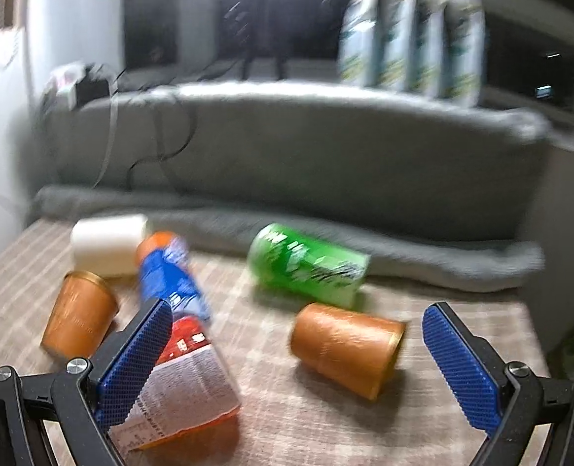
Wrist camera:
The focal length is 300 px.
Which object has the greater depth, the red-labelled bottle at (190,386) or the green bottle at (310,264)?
the green bottle

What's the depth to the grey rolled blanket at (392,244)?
33.7 cm

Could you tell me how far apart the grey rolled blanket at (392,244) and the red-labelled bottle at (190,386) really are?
26.1 cm

